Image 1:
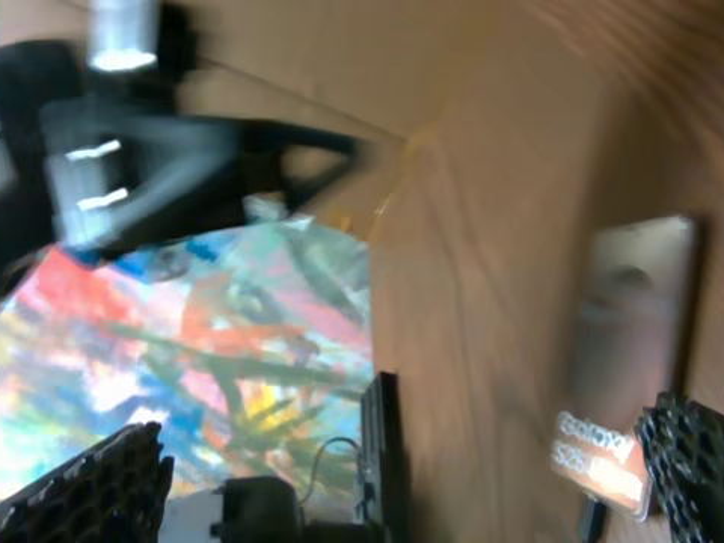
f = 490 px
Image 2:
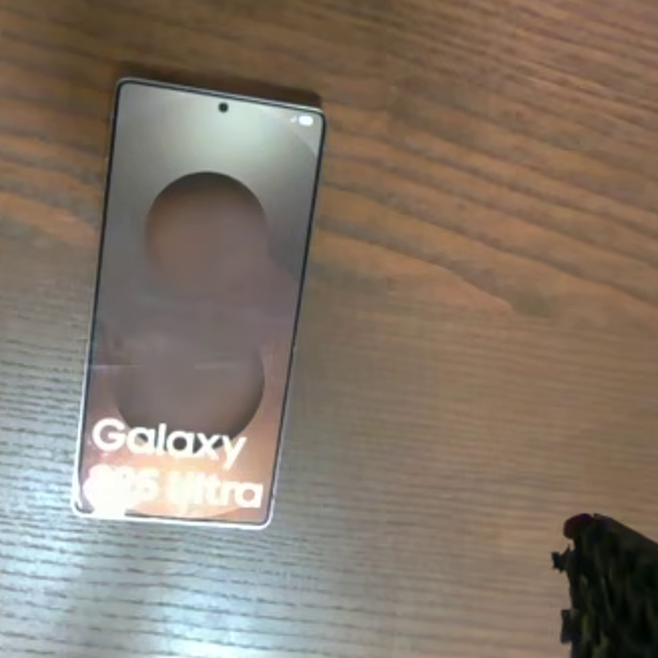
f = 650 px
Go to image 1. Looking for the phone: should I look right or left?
right
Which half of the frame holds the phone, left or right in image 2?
left
